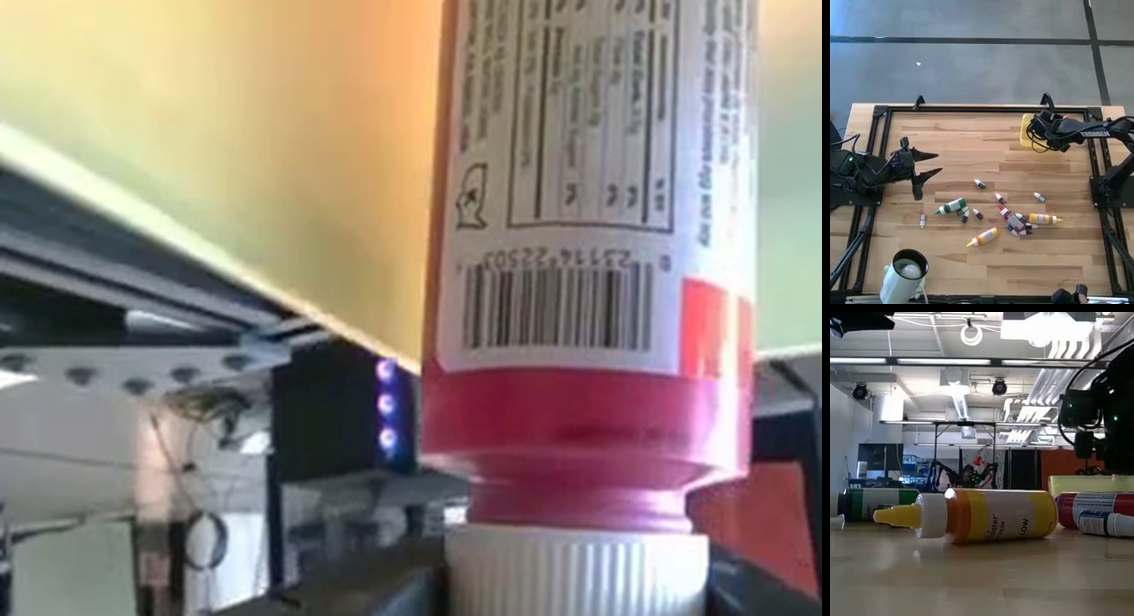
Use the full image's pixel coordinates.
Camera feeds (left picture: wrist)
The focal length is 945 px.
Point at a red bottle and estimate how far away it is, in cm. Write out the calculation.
Position in the image: (590, 155)
Endpoints: (421, 407), (750, 410)
Size in the image = sqrt((750 - 421)^2 + (410 - 407)^2) = 329 px
Actual size: about 3.4 cm
Depth = focal length * actual size / size in the image = 945 * 3.4 / 329 = 9.8 cm
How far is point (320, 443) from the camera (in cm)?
327.1
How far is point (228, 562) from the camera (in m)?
4.922
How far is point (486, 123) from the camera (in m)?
0.098
